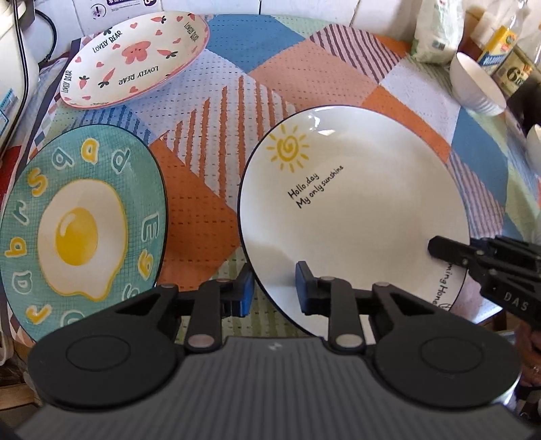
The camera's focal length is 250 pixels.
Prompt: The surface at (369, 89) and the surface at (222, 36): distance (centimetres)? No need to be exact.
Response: 21 centimetres.

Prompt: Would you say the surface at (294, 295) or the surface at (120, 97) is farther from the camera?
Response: The surface at (120, 97).

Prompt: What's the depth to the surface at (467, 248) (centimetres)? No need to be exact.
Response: 15 centimetres.

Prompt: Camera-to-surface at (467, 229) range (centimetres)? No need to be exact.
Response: 17 centimetres.

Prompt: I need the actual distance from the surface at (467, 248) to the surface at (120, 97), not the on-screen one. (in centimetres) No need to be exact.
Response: 37 centimetres.

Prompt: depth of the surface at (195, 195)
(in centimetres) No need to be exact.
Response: 20 centimetres.

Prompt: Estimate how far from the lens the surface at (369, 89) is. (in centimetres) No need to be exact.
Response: 27 centimetres.

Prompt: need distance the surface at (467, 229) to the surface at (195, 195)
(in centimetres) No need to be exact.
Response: 24 centimetres.

